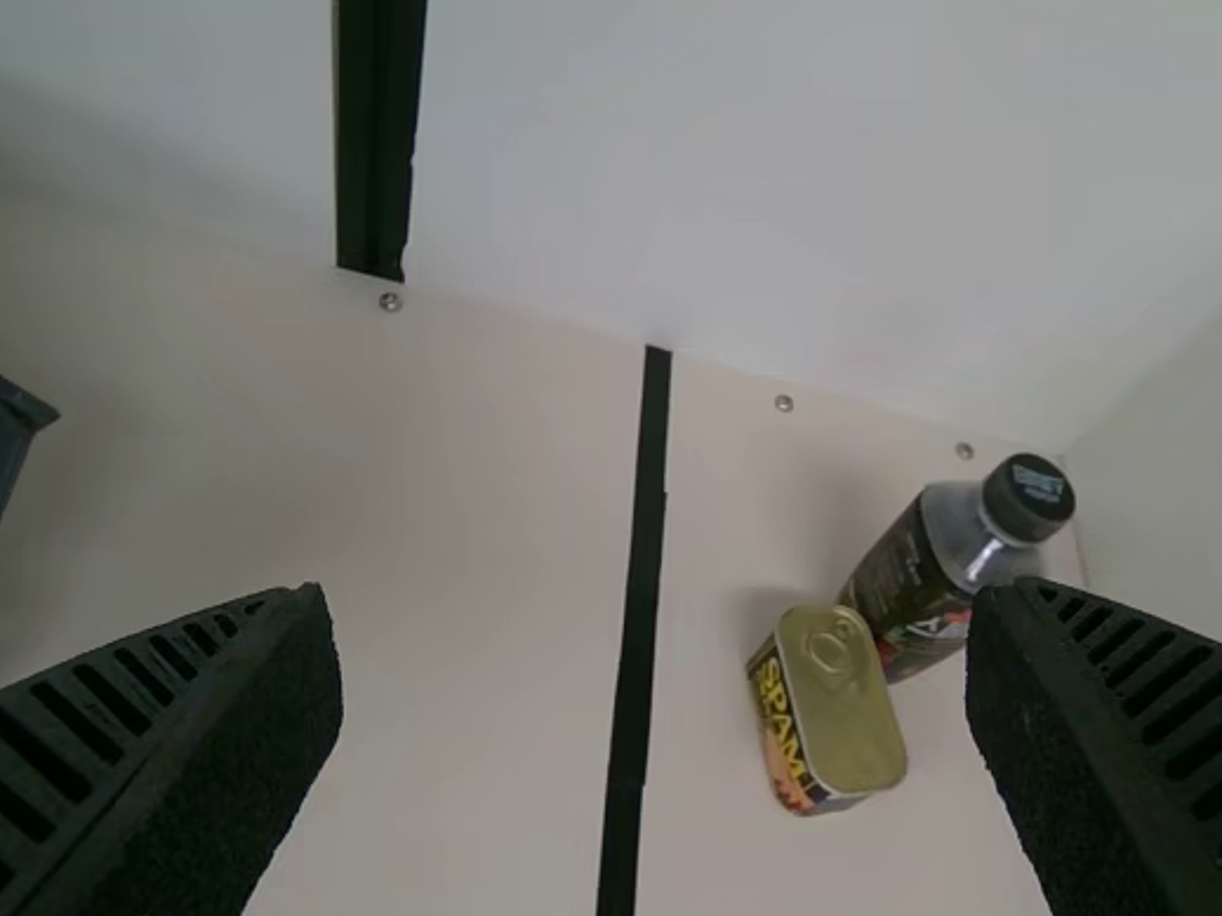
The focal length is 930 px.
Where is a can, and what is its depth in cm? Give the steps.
Pixel: (829, 735)
Edge pixels: (792, 608), (850, 807)
Span in pixels = sqrt((850 - 792)^2 + (807 - 608)^2) = 207 px
Real span ≈ 10.3 cm
Depth = focal length * real span / span in pixels = 930 * 10.3 / 207 = 46.3 cm
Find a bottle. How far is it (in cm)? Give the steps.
Pixel: (966, 535)
Edge pixels: (874, 637), (1049, 463)
Span in pixels = sqrt((1049 - 874)^2 + (637 - 463)^2) = 247 px
Real span ≈ 12.6 cm
Depth = focal length * real span / span in pixels = 930 * 12.6 / 247 = 47.4 cm
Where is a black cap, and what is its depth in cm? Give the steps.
Pixel: (1030, 495)
Edge pixels: (997, 466), (1059, 528)
Span in pixels = sqrt((1059 - 997)^2 + (528 - 466)^2) = 88 px
Real span ≈ 3.8 cm
Depth = focal length * real span / span in pixels = 930 * 3.8 / 88 = 40.2 cm
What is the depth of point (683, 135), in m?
0.483
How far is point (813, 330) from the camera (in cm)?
59.9
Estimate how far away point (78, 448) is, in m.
0.446
